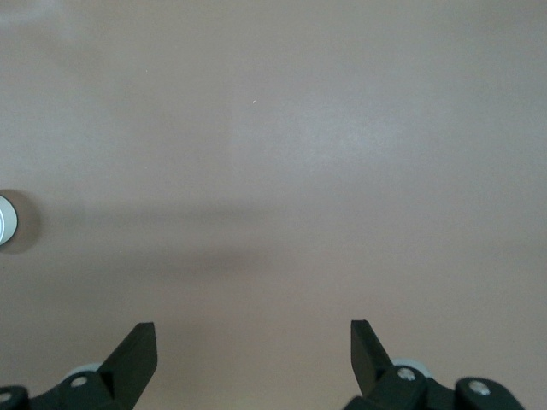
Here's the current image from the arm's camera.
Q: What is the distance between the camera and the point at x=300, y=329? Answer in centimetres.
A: The camera is 62.9 centimetres from the point at x=300, y=329.
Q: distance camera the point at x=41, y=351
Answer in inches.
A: Estimated at 25.3 inches.
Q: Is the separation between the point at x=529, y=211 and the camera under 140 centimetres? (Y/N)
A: Y
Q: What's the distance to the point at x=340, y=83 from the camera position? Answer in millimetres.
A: Estimated at 570 millimetres.
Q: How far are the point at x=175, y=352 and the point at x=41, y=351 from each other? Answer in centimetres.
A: Looks like 26.5 centimetres.
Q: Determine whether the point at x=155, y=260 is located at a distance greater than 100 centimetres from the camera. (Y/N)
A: N
